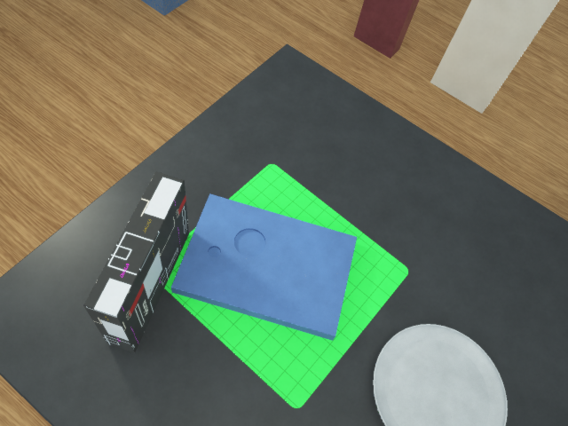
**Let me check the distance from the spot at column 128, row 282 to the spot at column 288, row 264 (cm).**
about 23 cm

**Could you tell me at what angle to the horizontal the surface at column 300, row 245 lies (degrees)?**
about 0 deg

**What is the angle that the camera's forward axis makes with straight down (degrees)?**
about 31 deg

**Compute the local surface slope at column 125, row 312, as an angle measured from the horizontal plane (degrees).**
about 90 deg

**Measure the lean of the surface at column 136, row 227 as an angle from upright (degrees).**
about 90 deg

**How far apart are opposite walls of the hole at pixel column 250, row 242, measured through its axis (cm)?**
about 4 cm

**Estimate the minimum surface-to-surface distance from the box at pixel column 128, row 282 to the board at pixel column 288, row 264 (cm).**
about 1 cm

